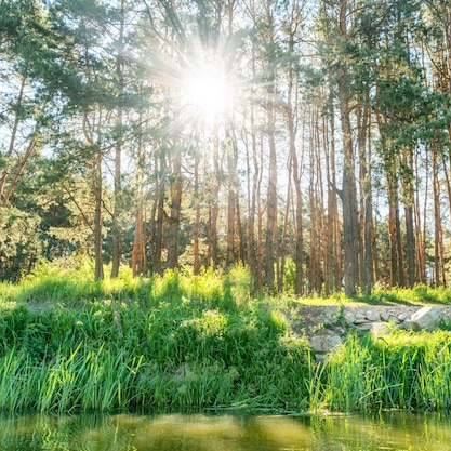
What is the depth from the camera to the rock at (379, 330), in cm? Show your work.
Opposite edges: (369, 330), (390, 330)
Actual size across the view ≈ 31.6 cm
Apparent size = 390 - 369 = 21 px
Focal length ≈ 470 px
Distance from the camera = focal length · actual size / apparent size = 470 · 31.6 / 21 = 707.2 cm
